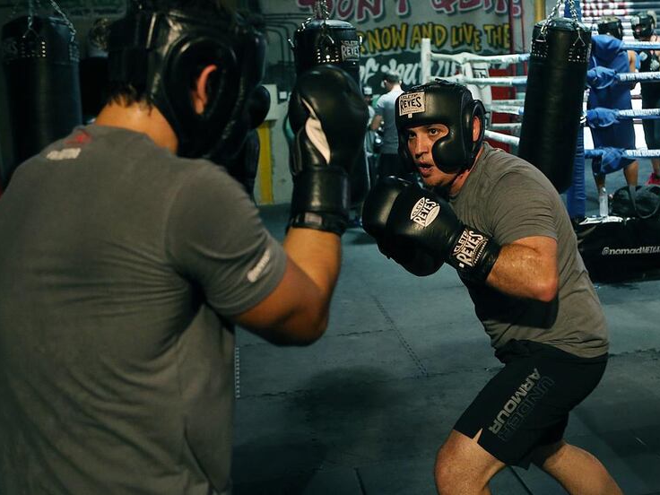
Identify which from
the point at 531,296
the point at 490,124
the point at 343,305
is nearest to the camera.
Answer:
the point at 531,296

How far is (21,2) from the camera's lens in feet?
32.2

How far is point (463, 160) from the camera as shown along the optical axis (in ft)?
7.88

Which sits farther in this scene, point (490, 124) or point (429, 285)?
point (490, 124)

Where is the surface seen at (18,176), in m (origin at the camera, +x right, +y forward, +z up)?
(-0.50, 1.28, 0.11)

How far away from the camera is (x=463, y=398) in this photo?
3732mm

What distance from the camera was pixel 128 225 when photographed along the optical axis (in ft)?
3.75

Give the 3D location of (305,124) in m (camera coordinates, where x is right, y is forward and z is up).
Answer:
(-0.04, 1.45, 0.22)

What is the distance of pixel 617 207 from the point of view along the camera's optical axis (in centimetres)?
506

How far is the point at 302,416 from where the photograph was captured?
3.63 m

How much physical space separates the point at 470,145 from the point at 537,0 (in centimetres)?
689

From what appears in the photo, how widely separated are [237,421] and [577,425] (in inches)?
58.9

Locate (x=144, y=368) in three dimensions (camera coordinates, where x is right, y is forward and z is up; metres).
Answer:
(-0.28, 1.21, -0.18)

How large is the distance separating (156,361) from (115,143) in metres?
0.34

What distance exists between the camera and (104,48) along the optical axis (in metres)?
1.38

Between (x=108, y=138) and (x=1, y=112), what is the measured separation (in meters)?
9.99

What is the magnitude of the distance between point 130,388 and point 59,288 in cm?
18

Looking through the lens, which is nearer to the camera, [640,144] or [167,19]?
[167,19]

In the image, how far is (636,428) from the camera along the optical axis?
333cm

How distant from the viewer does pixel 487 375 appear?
4013 millimetres

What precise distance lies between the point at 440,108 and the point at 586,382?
3.02ft

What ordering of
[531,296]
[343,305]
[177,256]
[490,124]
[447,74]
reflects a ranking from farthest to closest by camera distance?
[447,74]
[490,124]
[343,305]
[531,296]
[177,256]

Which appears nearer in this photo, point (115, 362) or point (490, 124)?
point (115, 362)
